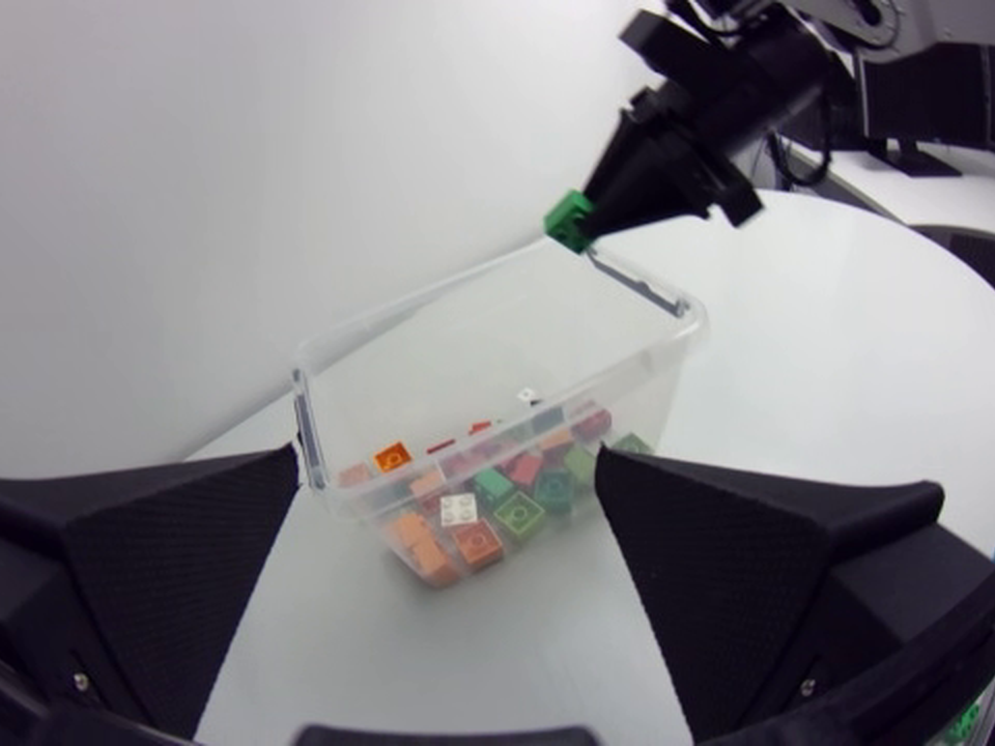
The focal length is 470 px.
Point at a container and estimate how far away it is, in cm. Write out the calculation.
Position in the image: (467, 392)
Edge pixels: (455, 278), (560, 524)
Apparent size = sqrt((560 - 455)^2 + (524 - 278)^2) = 267 px
Physical size: about 22.8 cm
Distance from the camera = focal length * physical size / apparent size = 470 * 22.8 / 267 = 40.1 cm
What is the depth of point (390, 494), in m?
0.243
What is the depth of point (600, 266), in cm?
39.6
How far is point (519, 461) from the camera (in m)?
0.294
